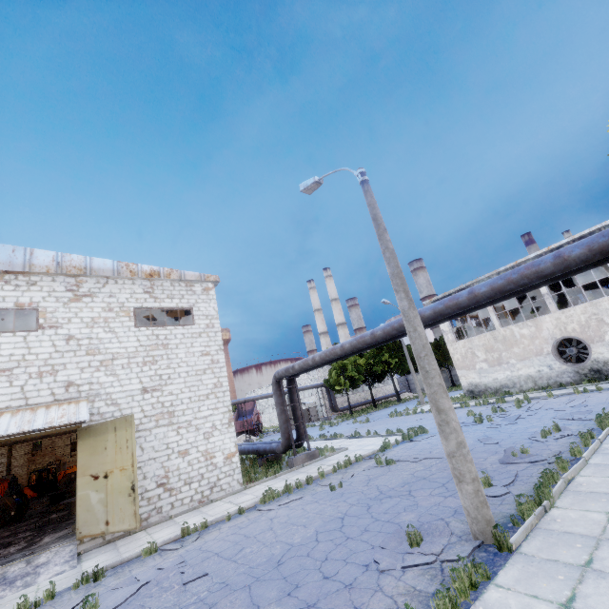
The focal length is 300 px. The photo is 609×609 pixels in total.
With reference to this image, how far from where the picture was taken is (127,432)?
1156 cm

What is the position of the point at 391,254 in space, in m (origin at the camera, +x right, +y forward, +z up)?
(2.18, 7.64, 1.25)

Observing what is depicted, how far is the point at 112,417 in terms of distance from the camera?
13.0 m

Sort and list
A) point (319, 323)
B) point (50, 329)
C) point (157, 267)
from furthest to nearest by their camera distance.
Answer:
point (319, 323) → point (157, 267) → point (50, 329)

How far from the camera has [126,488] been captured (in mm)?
11023

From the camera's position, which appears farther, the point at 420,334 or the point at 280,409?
the point at 280,409

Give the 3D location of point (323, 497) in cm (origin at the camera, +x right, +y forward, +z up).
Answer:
(65, 1071, -678)

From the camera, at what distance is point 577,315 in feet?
72.0

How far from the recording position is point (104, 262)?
1485 centimetres

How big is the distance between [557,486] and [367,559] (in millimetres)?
4741

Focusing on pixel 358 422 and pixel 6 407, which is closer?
pixel 6 407

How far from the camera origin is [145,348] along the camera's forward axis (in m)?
14.7

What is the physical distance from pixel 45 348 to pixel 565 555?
1696 cm

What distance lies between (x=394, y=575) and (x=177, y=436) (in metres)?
11.5

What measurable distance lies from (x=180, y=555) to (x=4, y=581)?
5.75 metres

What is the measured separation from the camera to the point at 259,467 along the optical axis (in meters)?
19.4

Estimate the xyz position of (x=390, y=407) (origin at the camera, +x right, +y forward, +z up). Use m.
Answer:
(11.67, 41.25, -13.99)

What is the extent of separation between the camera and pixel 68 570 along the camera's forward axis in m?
9.43

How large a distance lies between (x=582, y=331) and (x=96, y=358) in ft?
99.0

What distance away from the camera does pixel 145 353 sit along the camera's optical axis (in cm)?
1463

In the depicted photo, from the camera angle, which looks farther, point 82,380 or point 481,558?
point 82,380

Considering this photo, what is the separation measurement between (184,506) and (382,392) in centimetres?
4554

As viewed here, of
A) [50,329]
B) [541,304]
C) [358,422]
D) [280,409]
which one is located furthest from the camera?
[541,304]
